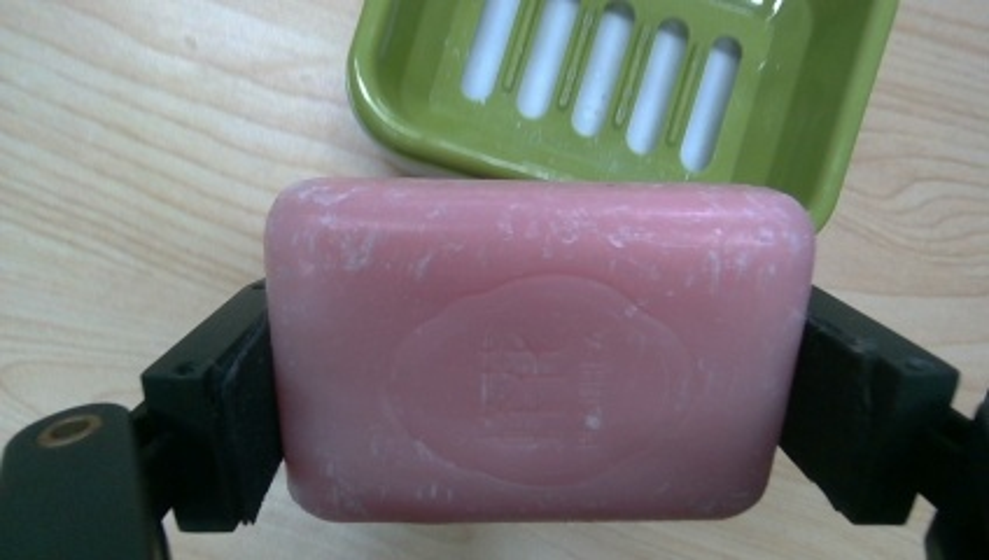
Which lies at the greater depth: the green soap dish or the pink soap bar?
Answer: The green soap dish.
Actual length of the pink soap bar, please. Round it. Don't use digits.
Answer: Eight centimetres.
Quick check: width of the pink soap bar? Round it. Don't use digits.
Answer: Five centimetres.
